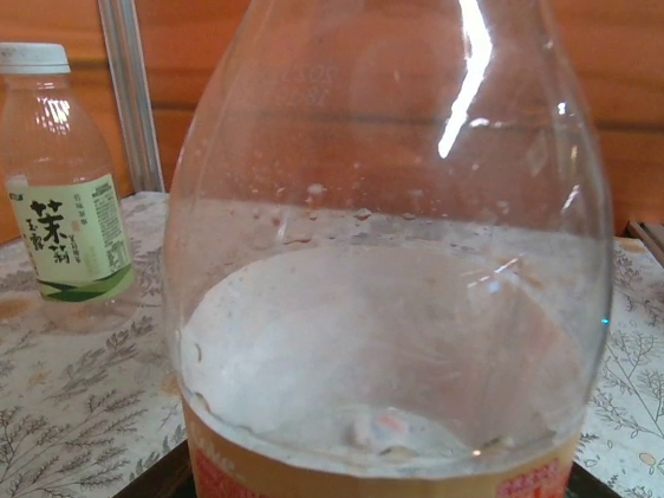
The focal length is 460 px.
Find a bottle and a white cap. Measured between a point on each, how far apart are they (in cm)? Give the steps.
Bottle: pixel (57, 166), depth ≈ 30.4 cm
White cap: pixel (13, 58), depth ≈ 28.1 cm
Gap across the image ≈ 6.2 cm
Depth gap = 30.4 - 28.1 = 2.3 cm
Distance = √(gap across the image² + depth gap²) = √(6.2² + 2.3²) = 6.6 cm
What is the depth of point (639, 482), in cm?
24.1
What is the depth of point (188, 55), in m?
0.653
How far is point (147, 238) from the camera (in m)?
0.538
